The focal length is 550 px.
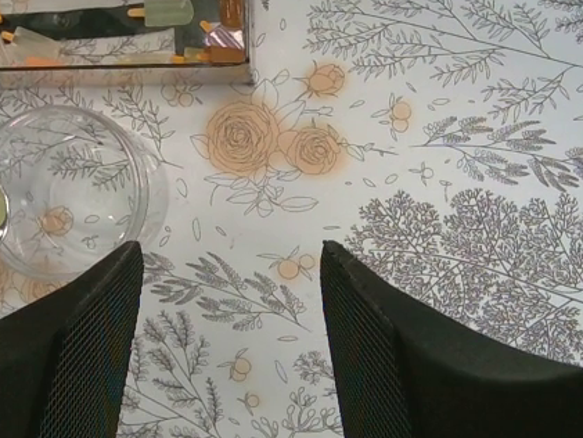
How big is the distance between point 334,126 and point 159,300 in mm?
138

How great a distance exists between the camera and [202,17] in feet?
0.958

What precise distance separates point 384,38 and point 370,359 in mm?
242

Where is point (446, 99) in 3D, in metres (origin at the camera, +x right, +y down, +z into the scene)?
(0.084, -0.066, 0.303)

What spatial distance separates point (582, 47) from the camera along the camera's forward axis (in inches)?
11.92

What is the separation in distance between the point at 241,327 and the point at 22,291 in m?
0.128

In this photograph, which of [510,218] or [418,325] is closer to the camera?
[418,325]

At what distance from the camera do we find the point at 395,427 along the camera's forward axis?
0.269ft

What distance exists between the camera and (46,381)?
0.239 ft

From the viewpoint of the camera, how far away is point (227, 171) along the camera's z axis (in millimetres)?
302

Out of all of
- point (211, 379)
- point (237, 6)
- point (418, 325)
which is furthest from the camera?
point (211, 379)

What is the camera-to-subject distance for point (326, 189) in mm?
304

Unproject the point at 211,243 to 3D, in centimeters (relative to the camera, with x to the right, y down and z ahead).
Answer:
(-4.5, 1.3, 30.4)

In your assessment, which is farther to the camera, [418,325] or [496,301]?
[496,301]

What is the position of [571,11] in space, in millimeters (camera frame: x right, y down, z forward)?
(151, -112, 301)

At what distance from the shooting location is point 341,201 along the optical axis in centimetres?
30.5

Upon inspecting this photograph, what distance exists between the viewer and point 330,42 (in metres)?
0.299

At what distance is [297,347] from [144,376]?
0.088m

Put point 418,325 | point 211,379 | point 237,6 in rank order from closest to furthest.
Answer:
1. point 418,325
2. point 237,6
3. point 211,379

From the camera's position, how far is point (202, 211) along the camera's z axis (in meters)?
0.303

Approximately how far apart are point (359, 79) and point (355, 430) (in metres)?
0.226

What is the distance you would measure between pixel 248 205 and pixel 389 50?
4.55 inches

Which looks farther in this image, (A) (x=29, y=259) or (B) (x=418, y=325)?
(A) (x=29, y=259)
